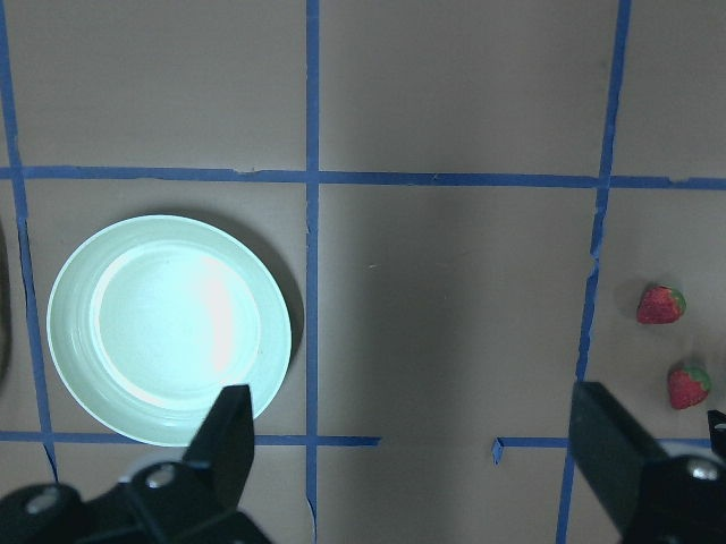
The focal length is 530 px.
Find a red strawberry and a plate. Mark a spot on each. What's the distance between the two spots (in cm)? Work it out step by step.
Red strawberry: at (661, 306), depth ~ 42.9 cm
Plate: at (167, 314), depth ~ 44.6 cm
Difference across the image ~ 40.7 cm
Depth difference = 44.6 - 42.9 = 1.7 cm
Total distance = sqrt(difference across the image**2 + depth difference**2) = sqrt(40.7**2 + 1.7**2) = 40.7 cm
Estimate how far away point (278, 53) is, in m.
0.407
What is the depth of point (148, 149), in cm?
42.1
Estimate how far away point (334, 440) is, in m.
0.480
